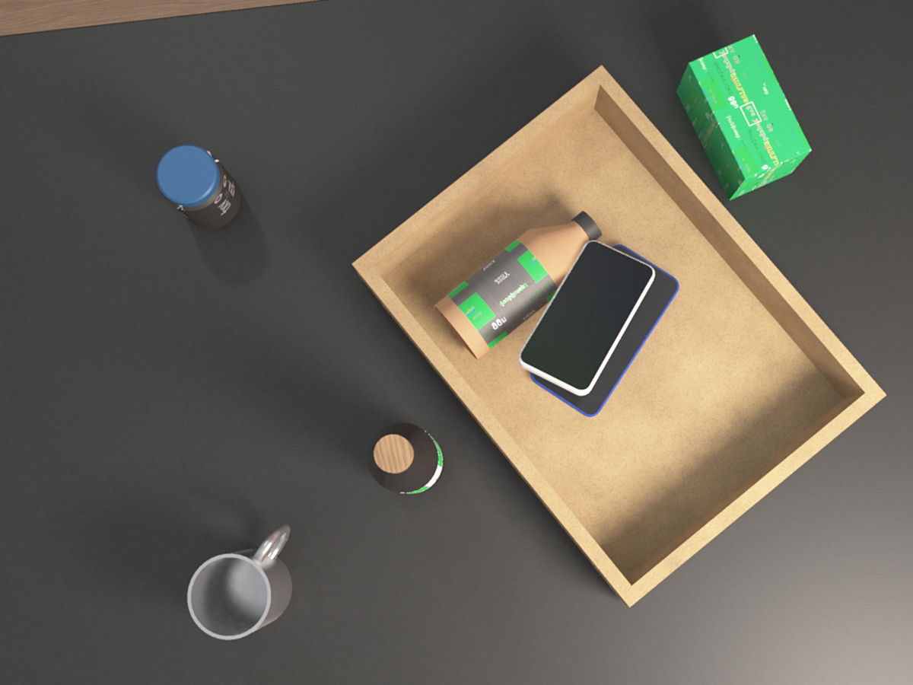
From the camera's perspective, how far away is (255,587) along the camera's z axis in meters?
1.176

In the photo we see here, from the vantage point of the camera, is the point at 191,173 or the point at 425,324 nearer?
the point at 191,173

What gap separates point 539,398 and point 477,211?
195mm

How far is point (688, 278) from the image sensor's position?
1.200m

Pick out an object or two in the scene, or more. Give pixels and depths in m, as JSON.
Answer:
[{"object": "box", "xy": [742, 117], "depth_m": 1.137}, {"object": "jar", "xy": [198, 186], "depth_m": 1.127}]

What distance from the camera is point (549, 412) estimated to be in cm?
118.8

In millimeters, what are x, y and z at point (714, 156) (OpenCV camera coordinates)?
(250, -181, 1196)

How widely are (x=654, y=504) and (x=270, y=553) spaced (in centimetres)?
36.7

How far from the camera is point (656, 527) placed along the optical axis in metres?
1.171

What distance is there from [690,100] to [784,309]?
22.4 centimetres

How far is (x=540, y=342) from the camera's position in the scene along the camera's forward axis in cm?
111.2

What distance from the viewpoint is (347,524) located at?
1.184m

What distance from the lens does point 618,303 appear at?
1.130 metres

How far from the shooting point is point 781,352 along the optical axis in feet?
3.897

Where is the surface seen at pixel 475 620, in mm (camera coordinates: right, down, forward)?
(18, 264, 1169)

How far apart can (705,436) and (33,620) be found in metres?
0.669
